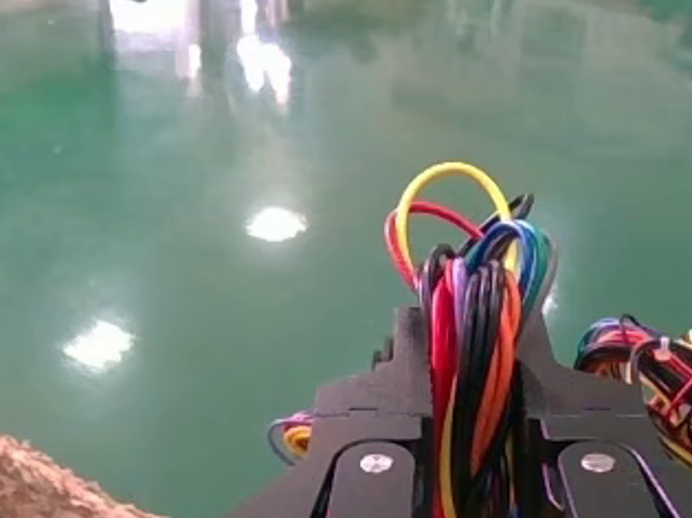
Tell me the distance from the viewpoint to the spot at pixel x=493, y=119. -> 3.32m
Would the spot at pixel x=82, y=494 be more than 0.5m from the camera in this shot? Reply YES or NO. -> NO
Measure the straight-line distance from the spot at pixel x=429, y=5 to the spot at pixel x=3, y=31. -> 1.80m
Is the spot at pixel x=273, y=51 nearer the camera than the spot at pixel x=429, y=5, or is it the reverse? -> the spot at pixel x=273, y=51
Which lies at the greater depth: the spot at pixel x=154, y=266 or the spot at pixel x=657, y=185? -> the spot at pixel x=657, y=185
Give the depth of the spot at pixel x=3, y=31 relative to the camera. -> 3.92m
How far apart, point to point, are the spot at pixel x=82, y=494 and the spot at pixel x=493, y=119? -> 3.03m
